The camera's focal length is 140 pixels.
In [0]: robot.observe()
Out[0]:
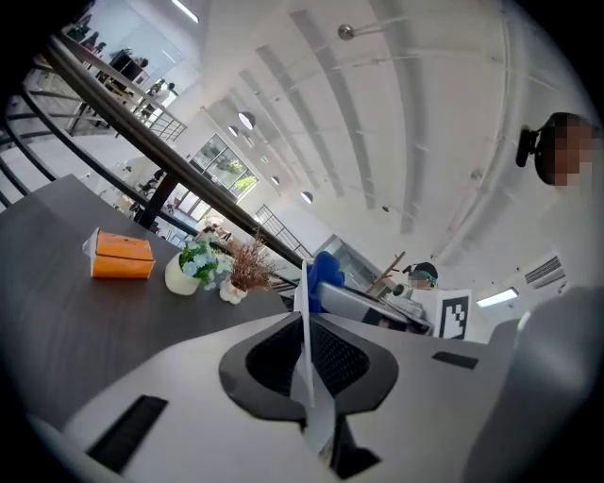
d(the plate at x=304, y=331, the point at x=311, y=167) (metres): 5.91
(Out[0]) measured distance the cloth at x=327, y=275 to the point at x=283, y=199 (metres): 6.66
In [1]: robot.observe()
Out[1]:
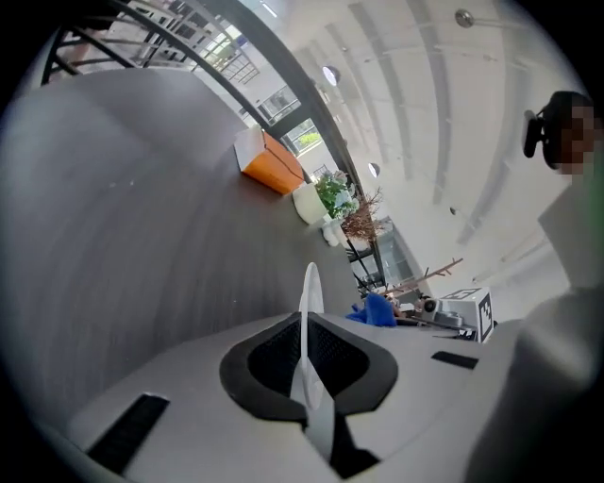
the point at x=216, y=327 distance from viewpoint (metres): 0.10
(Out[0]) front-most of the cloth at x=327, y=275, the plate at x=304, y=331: plate
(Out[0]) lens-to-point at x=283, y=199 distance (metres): 6.42
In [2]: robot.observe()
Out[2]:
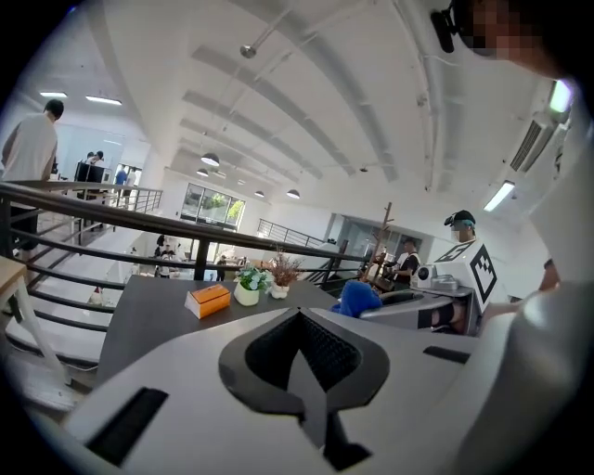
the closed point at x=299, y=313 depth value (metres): 0.10
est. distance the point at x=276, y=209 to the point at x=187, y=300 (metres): 6.76
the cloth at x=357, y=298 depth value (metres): 0.13
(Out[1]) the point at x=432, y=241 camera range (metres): 3.39
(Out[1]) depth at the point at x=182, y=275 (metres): 0.10
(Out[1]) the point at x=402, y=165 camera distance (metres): 3.91
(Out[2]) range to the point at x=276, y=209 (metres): 6.92
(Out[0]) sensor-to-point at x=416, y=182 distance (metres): 2.41
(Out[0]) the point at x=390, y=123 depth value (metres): 1.84
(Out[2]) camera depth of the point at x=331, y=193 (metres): 5.33
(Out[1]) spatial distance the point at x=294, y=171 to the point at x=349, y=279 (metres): 0.58
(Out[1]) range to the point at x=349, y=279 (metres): 0.70
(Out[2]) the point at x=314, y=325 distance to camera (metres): 0.09
